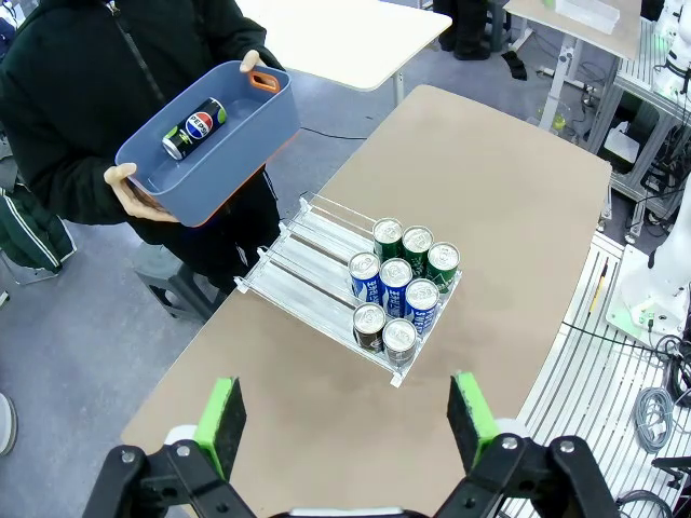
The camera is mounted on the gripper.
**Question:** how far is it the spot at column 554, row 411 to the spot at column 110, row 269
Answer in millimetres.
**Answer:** About 2224 millimetres.

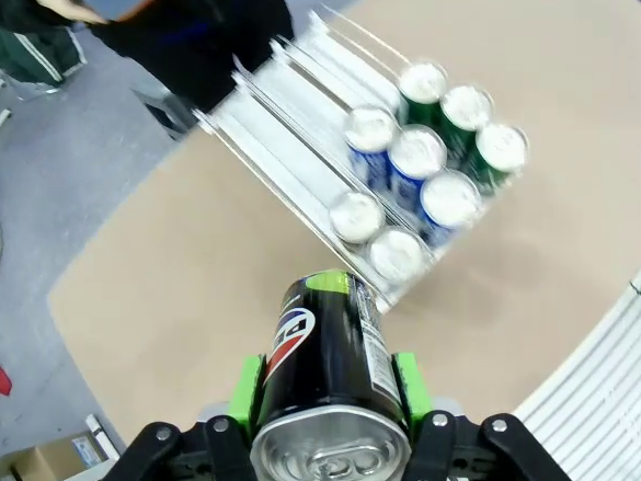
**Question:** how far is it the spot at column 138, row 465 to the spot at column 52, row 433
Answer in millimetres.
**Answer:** About 2135 millimetres.

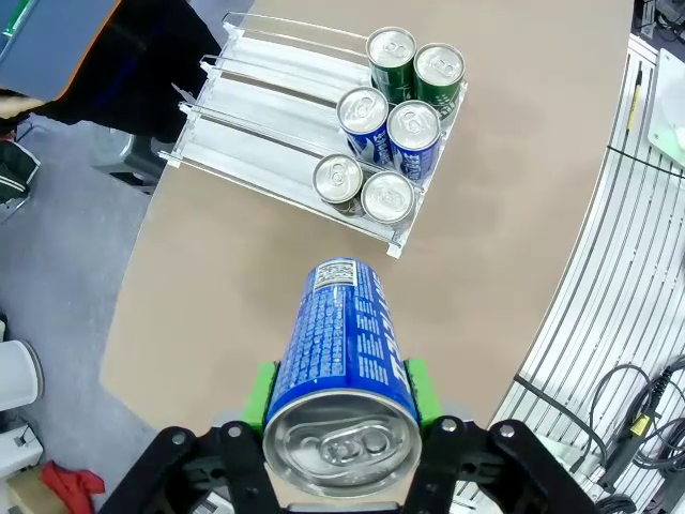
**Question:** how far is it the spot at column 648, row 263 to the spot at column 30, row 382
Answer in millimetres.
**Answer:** About 2641 millimetres.

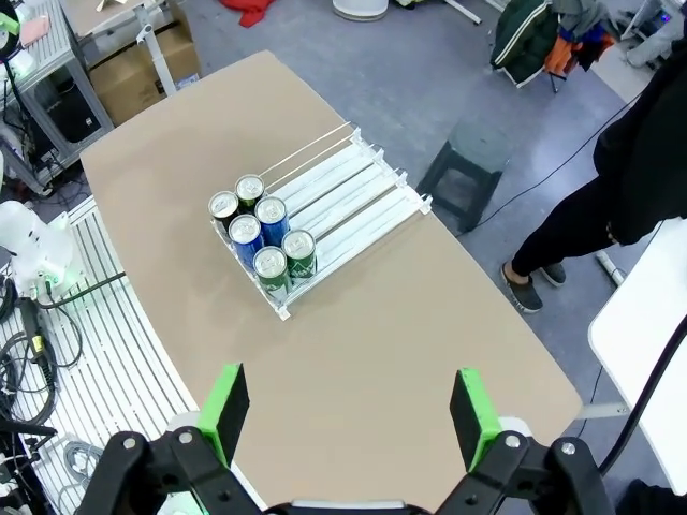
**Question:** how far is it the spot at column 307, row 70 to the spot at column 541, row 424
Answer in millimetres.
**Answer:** About 2173 millimetres.

